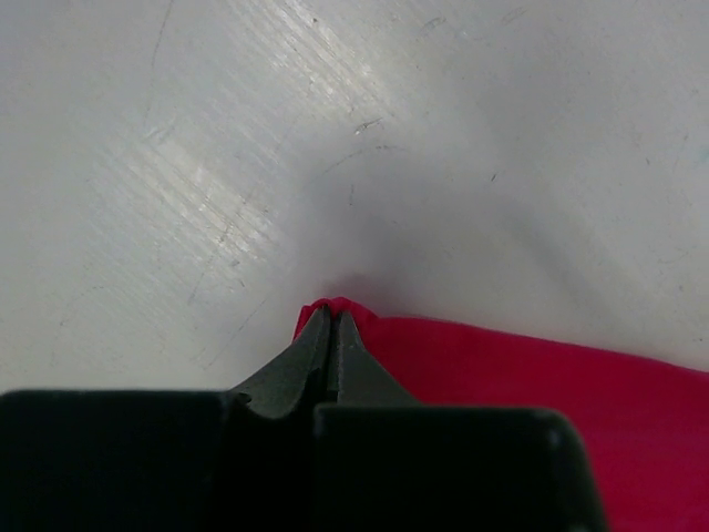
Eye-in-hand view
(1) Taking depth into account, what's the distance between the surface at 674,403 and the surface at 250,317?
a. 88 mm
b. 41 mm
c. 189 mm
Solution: c
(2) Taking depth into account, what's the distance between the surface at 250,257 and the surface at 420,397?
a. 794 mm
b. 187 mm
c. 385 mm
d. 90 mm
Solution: d
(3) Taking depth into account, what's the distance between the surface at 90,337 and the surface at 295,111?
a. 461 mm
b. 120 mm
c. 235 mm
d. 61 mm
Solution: b
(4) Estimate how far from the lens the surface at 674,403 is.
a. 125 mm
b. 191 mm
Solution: b
